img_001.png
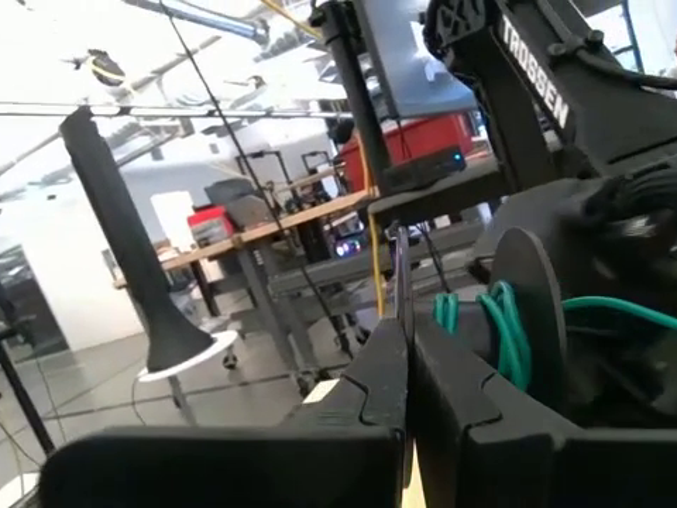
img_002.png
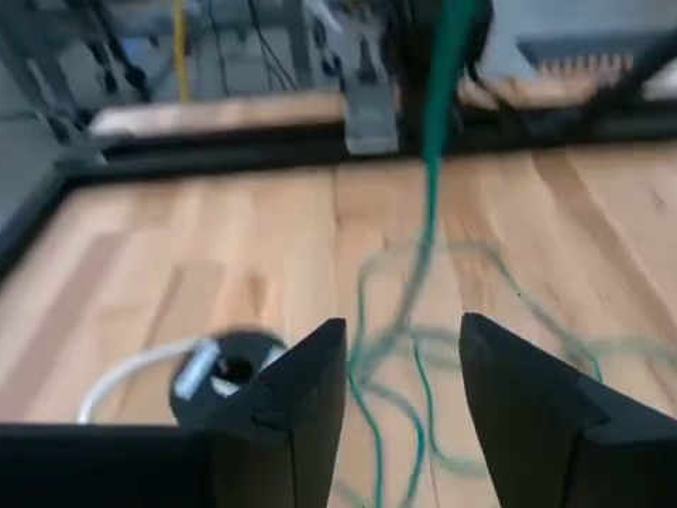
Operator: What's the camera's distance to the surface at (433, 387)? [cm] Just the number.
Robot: 26.8
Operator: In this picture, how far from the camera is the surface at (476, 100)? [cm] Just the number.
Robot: 47.6
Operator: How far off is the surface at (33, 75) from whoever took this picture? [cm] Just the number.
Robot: 214.1
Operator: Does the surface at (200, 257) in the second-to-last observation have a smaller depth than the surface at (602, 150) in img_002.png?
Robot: no
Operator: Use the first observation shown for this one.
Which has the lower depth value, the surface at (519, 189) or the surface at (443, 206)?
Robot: surface at (519, 189)
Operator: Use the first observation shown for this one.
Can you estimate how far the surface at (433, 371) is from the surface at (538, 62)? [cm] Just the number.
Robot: 25.4
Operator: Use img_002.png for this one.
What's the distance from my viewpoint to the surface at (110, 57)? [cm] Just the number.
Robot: 265.2
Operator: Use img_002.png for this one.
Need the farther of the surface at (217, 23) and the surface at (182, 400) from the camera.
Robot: surface at (217, 23)
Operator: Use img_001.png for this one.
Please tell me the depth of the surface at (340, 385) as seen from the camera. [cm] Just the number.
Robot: 7.0
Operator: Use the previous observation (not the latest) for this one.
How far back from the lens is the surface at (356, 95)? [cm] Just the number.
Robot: 90.6
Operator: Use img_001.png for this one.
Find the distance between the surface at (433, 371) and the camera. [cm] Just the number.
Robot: 7.4
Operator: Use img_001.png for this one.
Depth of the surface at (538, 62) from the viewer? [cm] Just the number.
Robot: 26.5
